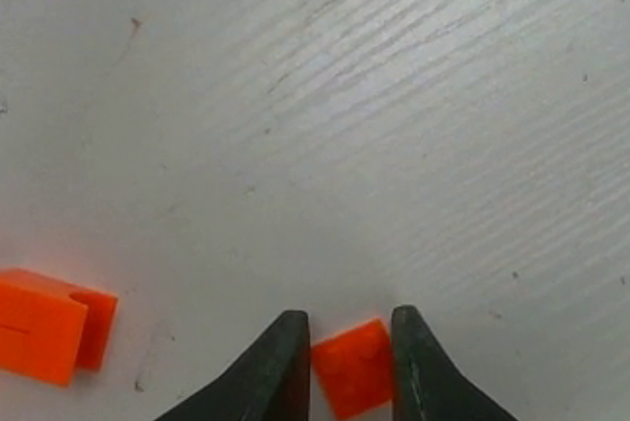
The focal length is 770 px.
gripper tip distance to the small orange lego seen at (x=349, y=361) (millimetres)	9
